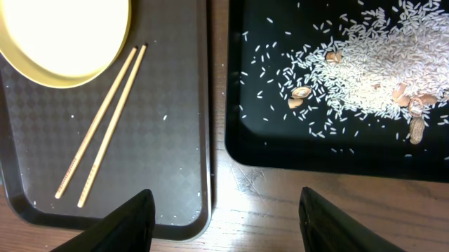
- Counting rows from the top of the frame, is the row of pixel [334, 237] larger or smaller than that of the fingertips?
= larger
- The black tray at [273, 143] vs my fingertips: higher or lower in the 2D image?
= higher
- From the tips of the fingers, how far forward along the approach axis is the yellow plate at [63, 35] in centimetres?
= 22.1
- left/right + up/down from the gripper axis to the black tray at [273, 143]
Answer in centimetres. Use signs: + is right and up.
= (5.8, -5.6)
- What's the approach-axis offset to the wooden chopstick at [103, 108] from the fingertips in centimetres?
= 19.5
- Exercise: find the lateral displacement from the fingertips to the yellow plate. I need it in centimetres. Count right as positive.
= -19.4
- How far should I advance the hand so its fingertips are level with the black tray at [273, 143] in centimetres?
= 15.6
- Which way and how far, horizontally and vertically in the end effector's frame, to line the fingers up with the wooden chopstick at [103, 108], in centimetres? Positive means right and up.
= (-15.1, -2.8)
